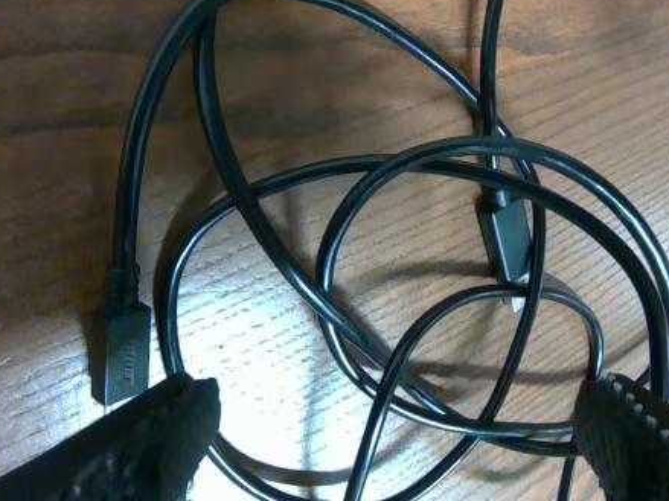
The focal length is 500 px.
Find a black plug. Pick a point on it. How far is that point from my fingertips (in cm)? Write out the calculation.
Where the fingertips would meet: pixel (396, 402), depth ≈ 9.5 cm
Black plug: pixel (121, 325), depth ≈ 10.8 cm
Ahead = object depth - fingertip depth = 10.8 - 9.5 = 1.3 cm
Right of the fingertips ≈ -6.1 cm
Down from the fingertips ≈ -1.2 cm
Straight-line distance = √(ahead² + right² + down²) = √(1.3² + (-6.1)² + (-1.2)²) = 6.4 cm
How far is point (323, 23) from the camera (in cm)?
12.7
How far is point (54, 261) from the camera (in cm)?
10.5
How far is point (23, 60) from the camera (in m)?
0.10
